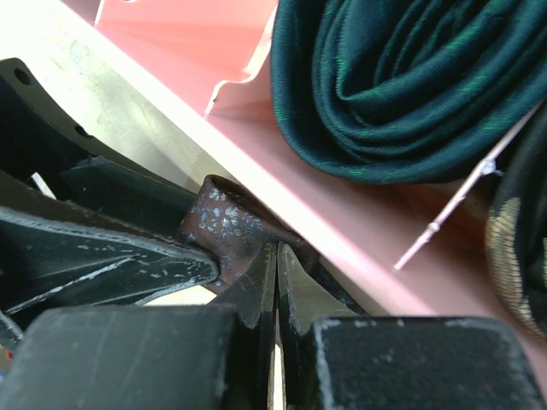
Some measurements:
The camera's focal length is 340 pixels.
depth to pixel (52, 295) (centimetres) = 13.6
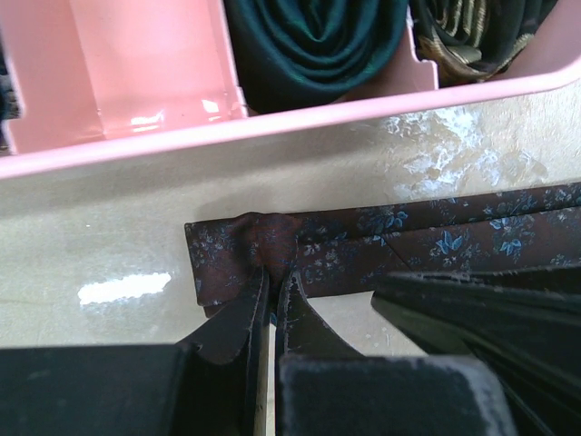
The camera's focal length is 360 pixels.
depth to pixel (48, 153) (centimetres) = 8.5
